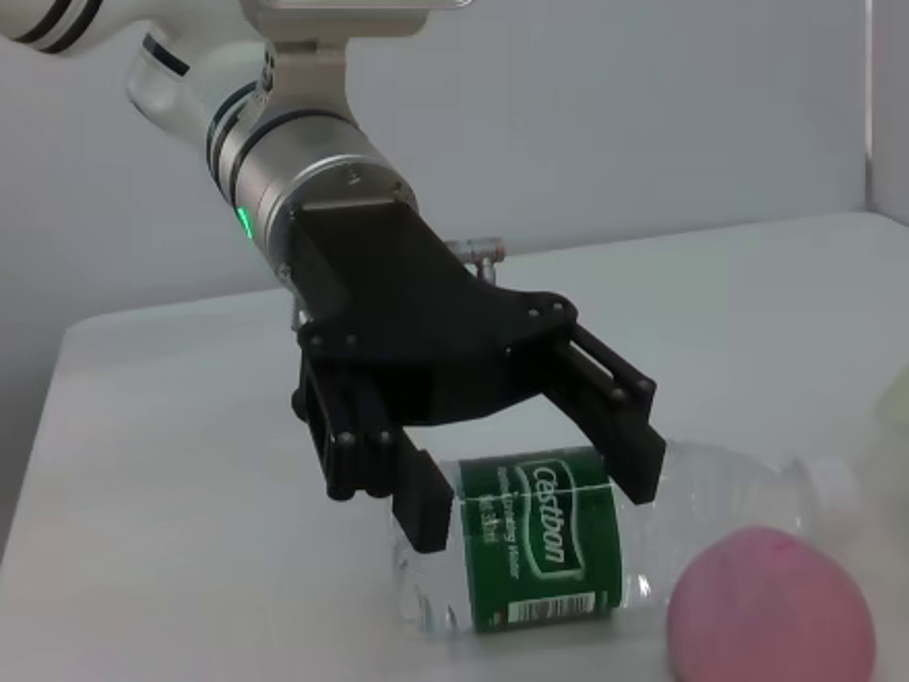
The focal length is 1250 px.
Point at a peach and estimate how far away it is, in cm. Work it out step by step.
Location: (771, 608)
Endpoints: (670, 604), (866, 604)
Size in pixels = 866 - 670 = 196 px
Real size: about 6.5 cm
Depth = focal length * real size / size in pixels = 1250 * 6.5 / 196 = 41.5 cm
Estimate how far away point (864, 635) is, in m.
0.41
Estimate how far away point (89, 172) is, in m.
0.83
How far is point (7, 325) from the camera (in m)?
0.84
